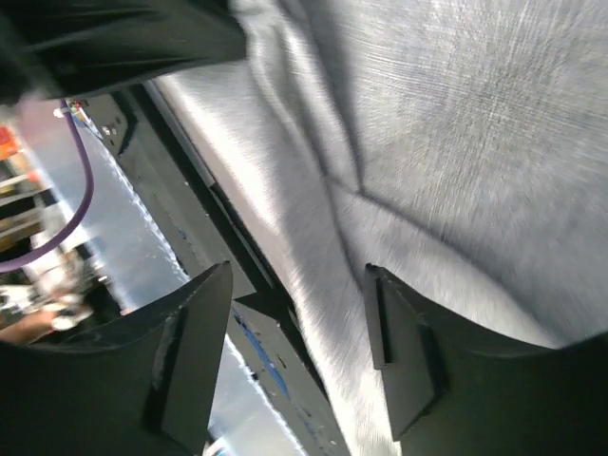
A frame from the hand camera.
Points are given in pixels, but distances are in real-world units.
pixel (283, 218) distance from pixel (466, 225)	74 mm
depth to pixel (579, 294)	119 mm
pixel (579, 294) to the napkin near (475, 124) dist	64 mm
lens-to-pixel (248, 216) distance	242 mm
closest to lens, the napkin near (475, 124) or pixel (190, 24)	The napkin near (475, 124)
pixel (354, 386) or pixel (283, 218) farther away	Pixel (354, 386)
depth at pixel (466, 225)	136 mm
